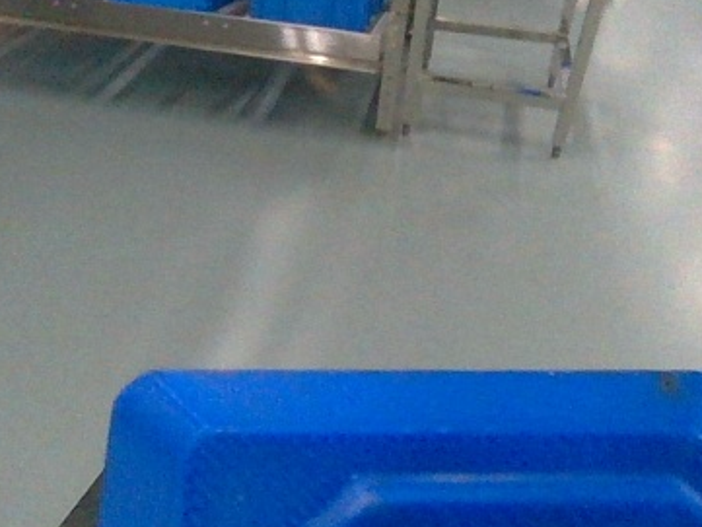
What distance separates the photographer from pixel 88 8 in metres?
2.258

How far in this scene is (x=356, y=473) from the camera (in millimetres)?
67

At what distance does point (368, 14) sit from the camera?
222.7cm

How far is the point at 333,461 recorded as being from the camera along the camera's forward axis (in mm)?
67

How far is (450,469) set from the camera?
6.6cm

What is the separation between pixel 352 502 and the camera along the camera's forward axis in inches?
2.22

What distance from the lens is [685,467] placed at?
0.212ft
